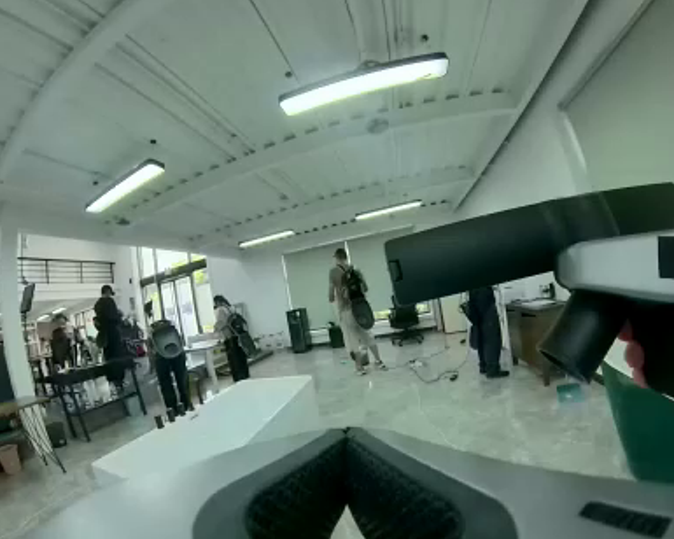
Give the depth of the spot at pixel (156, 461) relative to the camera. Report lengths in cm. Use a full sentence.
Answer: Seen from the camera, the spot at pixel (156, 461) lies at a depth of 90.9 centimeters.
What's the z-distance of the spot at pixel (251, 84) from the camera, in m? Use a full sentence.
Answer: From where the picture was taken, the spot at pixel (251, 84) is about 1.827 meters away.
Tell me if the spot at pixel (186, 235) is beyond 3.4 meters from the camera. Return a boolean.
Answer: true
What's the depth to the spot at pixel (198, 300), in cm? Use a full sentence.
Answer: From the lens, the spot at pixel (198, 300) is about 513.6 centimeters away.
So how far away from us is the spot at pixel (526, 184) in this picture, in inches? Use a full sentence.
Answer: From where the picture was taken, the spot at pixel (526, 184) is about 109.9 inches away.
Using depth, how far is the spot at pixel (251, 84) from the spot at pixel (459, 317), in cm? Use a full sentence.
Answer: A straight line from the spot at pixel (251, 84) to the spot at pixel (459, 317) would be 527.8 centimeters long.
